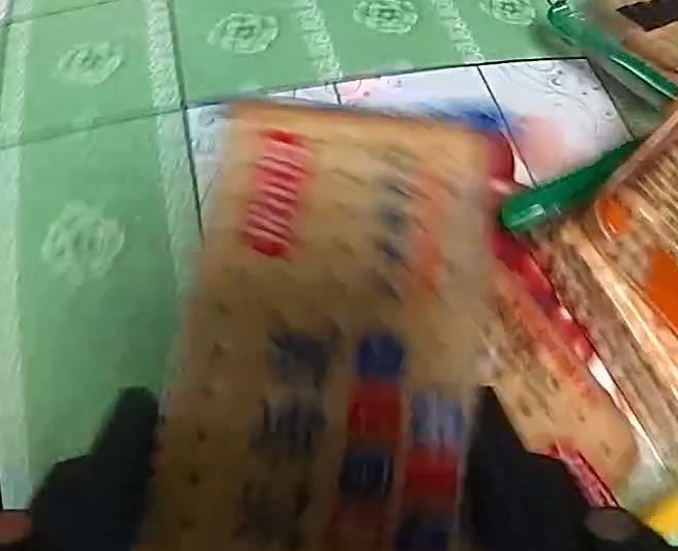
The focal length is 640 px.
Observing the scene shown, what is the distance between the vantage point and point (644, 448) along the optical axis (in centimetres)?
14.9

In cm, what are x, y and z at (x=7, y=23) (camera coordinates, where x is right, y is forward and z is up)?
(-11.9, 19.4, 9.0)

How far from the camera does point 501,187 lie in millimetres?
178

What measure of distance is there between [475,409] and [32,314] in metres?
0.11

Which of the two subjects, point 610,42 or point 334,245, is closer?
point 334,245

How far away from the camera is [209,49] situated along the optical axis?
193 millimetres

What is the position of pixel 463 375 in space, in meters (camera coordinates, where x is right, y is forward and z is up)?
(0.022, 0.110, -0.018)

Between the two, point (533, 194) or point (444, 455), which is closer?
point (444, 455)

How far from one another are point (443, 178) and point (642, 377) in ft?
0.24

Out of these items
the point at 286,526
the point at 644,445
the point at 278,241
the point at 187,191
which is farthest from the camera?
the point at 187,191

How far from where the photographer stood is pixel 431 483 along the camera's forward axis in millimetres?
102

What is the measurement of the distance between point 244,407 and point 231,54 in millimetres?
128

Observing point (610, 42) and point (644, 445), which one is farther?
point (610, 42)

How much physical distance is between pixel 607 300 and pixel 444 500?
72mm

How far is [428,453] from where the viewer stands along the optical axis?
104 millimetres

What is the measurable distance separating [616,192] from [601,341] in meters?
0.04

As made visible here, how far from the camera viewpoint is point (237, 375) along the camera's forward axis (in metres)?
0.11

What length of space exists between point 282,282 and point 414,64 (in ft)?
0.37

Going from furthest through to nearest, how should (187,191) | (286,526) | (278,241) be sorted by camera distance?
1. (187,191)
2. (278,241)
3. (286,526)

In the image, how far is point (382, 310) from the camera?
0.12 metres

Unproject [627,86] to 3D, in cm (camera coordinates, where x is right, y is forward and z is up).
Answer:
(9.6, 18.8, 6.1)

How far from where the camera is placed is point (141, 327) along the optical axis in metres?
0.15

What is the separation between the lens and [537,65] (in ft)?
0.67
